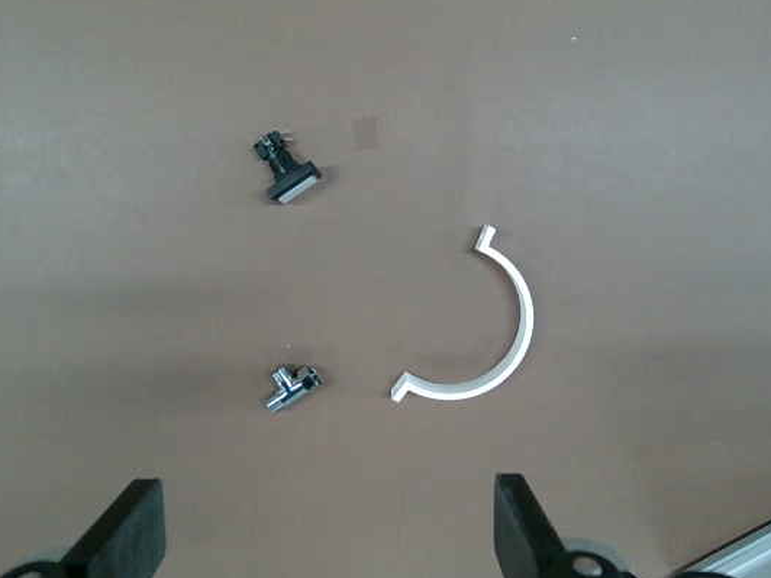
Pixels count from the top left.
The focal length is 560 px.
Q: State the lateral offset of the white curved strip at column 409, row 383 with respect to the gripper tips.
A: Estimate: 0.052 meters to the right.
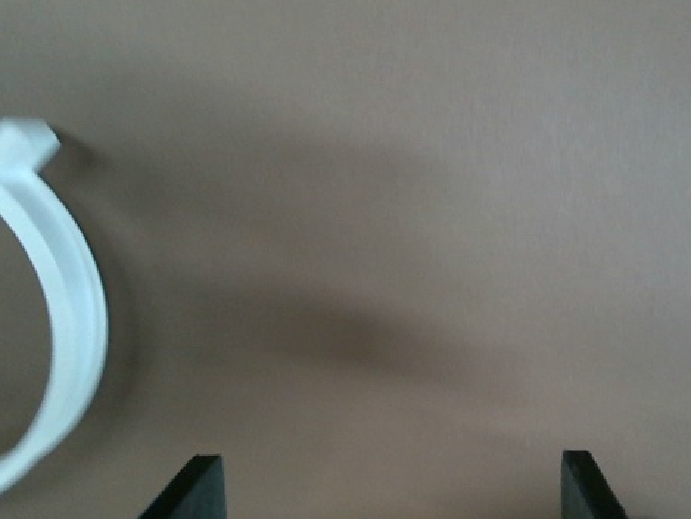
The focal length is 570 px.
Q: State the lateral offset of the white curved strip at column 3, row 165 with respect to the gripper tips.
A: Estimate: 0.141 meters to the left.
